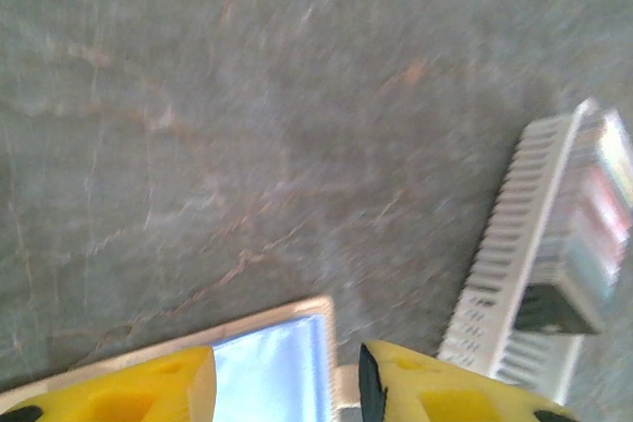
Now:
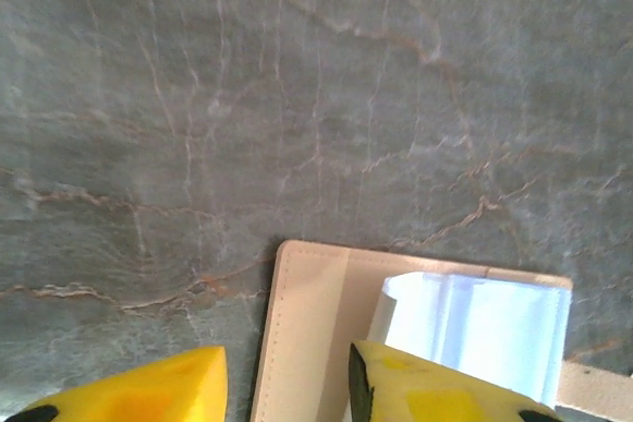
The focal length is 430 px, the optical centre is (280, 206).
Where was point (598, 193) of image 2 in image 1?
[376, 221]
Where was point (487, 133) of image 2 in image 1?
[241, 188]
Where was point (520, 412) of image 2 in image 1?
on the gripper
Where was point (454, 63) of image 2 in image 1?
[191, 125]
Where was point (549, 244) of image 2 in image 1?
[328, 280]
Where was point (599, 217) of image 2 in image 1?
[380, 243]
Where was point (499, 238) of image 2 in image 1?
[268, 287]
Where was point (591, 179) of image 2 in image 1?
[367, 210]
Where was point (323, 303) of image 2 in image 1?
hidden
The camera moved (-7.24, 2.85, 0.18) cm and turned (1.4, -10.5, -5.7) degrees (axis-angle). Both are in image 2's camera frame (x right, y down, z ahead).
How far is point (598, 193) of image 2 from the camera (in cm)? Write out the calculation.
In image 1: (376, 221)
Lens distortion: small
Corrected for the turn = (376, 221) rotated by (-1.4, 10.5, 5.7) degrees = (461, 247)
Disparity in x = 461 - 598 = -137 px
Pixels from centre = 461 - 280 = 181 px
Depth = (focal length * move right - pixels from centre * move ahead) / disparity = (430 * (-7.24) - 181 * 0.18) / (-137) = (-3113.2 - 32.58) / (-137) = -3145.78 / (-137) = 23.0 cm
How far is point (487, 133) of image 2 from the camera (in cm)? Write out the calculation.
In image 1: (241, 188)
Lens distortion: small
Corrected for the turn = (241, 188) rotated by (-1.4, 10.5, 5.7) degrees = (321, 199)
Disparity in x = 321 - 487 = -166 px
Pixels from centre = 321 - 280 = 41 px
Depth = (focal length * move right - pixels from centre * move ahead) / disparity = (430 * (-7.24) - 41 * 0.18) / (-166) = (-3113.2 - 7.38) / (-166) = -3120.58 / (-166) = 18.8 cm
